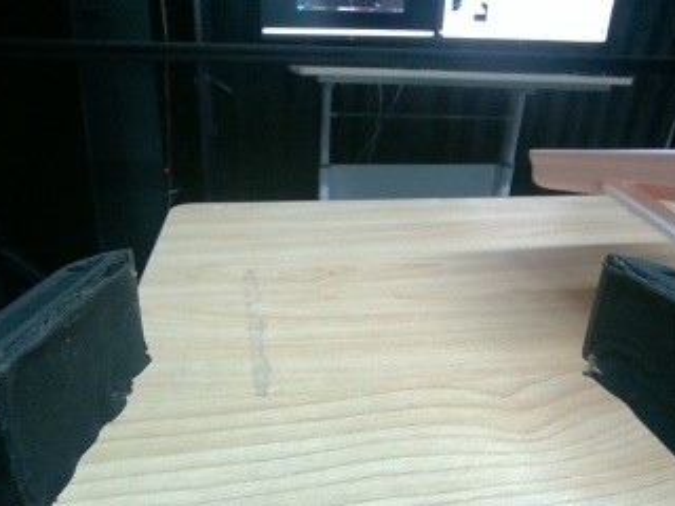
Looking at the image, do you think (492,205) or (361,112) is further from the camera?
(361,112)

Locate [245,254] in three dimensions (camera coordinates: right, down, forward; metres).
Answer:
(-0.068, 0.001, 0.337)

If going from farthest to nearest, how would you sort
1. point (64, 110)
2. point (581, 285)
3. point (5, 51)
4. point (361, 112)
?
point (361, 112), point (64, 110), point (5, 51), point (581, 285)

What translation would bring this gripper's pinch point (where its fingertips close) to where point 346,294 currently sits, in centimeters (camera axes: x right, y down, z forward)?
(0.0, 1.8, 17.6)

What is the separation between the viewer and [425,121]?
1126 mm

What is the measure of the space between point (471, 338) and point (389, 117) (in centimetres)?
93.7

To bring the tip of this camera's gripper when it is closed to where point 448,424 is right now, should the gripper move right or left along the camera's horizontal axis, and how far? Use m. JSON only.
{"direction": "right", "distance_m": 0.040}

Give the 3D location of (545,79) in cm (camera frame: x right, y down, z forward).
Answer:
(43.3, -36.4, 96.8)

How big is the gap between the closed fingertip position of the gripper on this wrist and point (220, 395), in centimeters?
11.8

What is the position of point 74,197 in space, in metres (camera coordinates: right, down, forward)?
(-0.583, -0.124, 0.990)

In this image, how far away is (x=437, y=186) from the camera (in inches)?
46.54

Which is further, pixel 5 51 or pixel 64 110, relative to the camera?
pixel 64 110

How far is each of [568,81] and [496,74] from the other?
16.4cm

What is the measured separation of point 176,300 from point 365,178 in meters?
0.917

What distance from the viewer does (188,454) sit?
17.0 cm

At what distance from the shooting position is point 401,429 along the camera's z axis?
188 mm

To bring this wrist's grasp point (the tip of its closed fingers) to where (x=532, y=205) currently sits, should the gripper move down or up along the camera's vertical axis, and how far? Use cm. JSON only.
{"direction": "up", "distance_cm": 5.7}

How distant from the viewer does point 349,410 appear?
0.646 ft

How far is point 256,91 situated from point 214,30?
0.151 meters

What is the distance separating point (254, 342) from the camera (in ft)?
0.779

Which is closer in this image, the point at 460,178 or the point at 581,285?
the point at 581,285

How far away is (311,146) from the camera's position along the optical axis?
109.8cm

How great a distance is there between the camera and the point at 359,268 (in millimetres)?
324

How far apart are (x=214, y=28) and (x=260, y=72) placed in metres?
0.132

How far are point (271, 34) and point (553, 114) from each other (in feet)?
2.347

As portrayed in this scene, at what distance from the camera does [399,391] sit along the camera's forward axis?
0.210m

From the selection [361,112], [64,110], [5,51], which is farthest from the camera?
[361,112]
